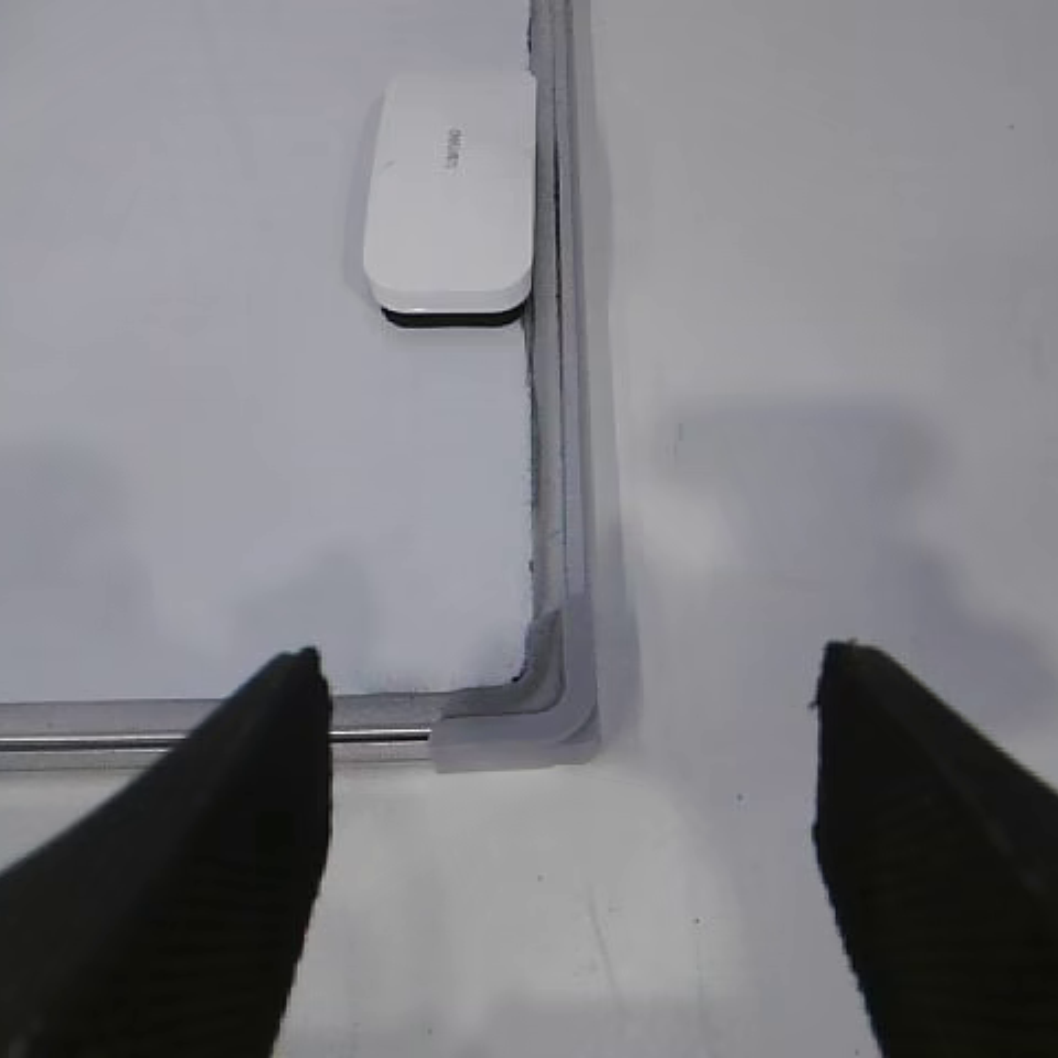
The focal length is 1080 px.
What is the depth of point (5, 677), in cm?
32.0
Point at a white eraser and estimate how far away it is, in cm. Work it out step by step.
Location: (448, 243)
Endpoints: (369, 196), (532, 196)
Apparent size = 532 - 369 = 163 px
Actual size ≈ 6.0 cm
Distance = focal length · actual size / apparent size = 1080 · 6.0 / 163 = 39.8 cm
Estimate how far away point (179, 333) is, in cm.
40.2
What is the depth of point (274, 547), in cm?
34.7
